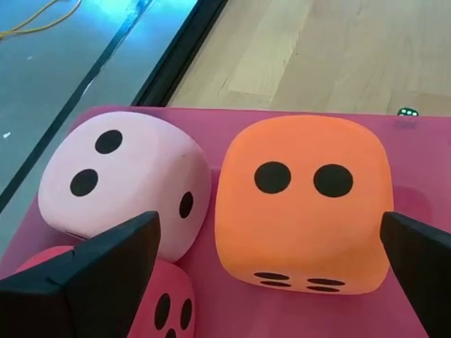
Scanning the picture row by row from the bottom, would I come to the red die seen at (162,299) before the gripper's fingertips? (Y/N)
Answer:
Y.
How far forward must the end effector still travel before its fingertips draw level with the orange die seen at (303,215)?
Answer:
Roughly 2.1 centimetres.
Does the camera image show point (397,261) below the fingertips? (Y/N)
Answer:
Y.
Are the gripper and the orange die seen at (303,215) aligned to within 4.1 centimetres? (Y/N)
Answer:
Y.
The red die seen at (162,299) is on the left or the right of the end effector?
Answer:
Left.
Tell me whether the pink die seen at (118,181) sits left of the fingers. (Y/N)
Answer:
Y.
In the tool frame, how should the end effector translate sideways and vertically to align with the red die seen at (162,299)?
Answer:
4.8 centimetres left, then 5.6 centimetres down.
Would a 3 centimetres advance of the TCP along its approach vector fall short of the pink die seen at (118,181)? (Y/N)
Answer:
Y.
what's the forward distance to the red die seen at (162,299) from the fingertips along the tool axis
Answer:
Roughly 2.3 centimetres.
